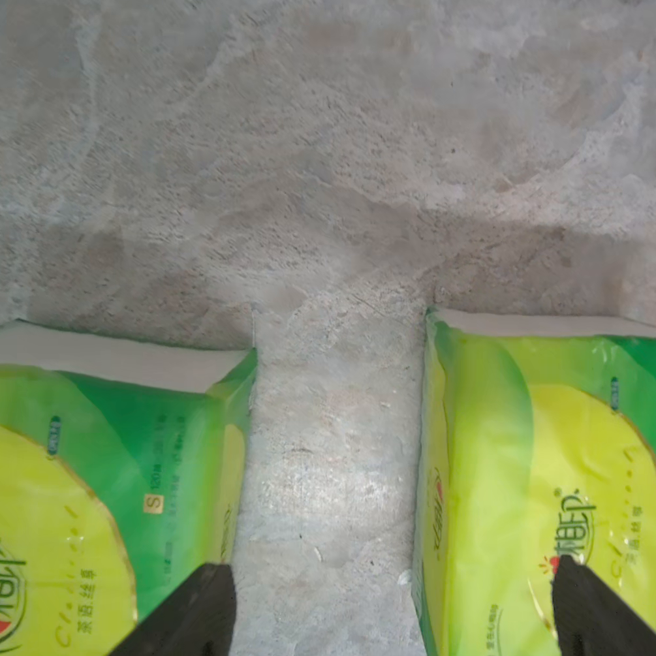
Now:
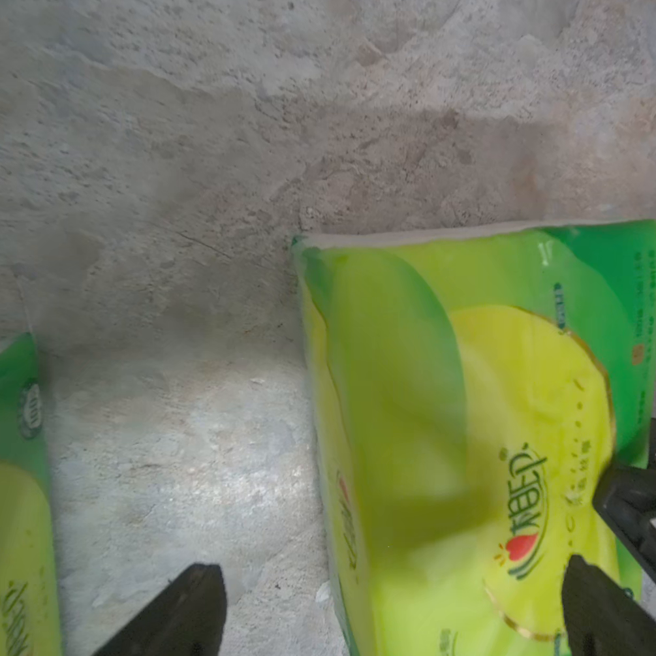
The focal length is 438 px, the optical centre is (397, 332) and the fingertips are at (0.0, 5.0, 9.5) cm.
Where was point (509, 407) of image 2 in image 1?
[566, 459]
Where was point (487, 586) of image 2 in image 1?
[532, 587]
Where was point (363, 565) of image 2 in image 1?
[445, 547]
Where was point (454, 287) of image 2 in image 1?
[535, 368]
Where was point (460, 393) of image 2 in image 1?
[529, 442]
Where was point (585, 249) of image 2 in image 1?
[642, 355]
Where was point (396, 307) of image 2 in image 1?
[500, 376]
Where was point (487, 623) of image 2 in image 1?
[528, 615]
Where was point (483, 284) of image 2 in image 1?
[556, 370]
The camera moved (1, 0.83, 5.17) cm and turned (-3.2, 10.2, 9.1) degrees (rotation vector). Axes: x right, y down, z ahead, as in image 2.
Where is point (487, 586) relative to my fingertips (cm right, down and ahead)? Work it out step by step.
Same point in image 1: (532, 587)
Lens distortion: small
Without the rotation = (532, 587) rotated by (3.2, -10.2, -9.1) degrees = (481, 529)
Shift in y = 529 - 586 = -57 px
Pixels from centre = 529 - 332 = 197 px
Depth = (focal length · move down - pixels from centre · move ahead) / shift = (438 · 0.83 - 197 · 5.17) / (-57) = (363.54 - 1018.49) / (-57) = -654.95 / (-57) = 11.5 cm
Right of the camera ≈ 2.4 cm
Down from the camera ≈ 6.2 cm
Offset = (right, down, depth) - fingertips = (2.4, 6.2, 11.5) - (0.0, 5.0, 9.5) = (2.4, 1.2, 2.0) cm
Is that point where the fingertips would close? no
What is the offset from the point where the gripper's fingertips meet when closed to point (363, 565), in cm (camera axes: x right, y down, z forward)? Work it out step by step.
Same point in image 1: (445, 547)
Lens distortion: small, but non-square pixels can throw off triangulation
Depth ≈ 11.0 cm
Right of the camera ≈ -0.8 cm
Down from the camera ≈ 5.5 cm
Offset = (right, down, depth) - fingertips = (-0.8, 5.5, 11.0) - (0.0, 5.0, 9.5) = (-0.8, 0.5, 1.5) cm
Is that point where the fingertips would close? maybe
